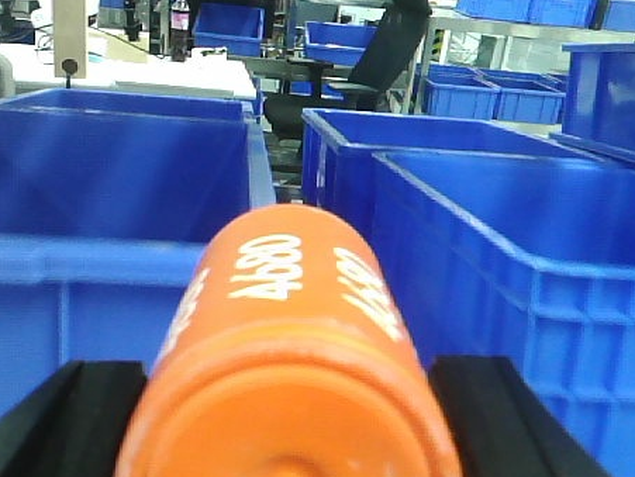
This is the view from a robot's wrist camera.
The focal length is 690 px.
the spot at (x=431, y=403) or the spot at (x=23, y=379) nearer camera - The spot at (x=431, y=403).
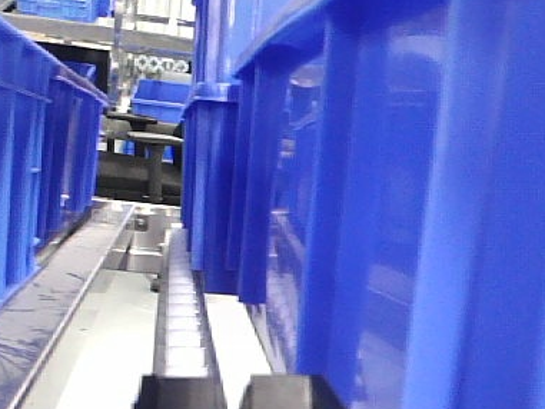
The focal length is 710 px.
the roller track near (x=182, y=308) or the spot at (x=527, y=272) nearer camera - The spot at (x=527, y=272).
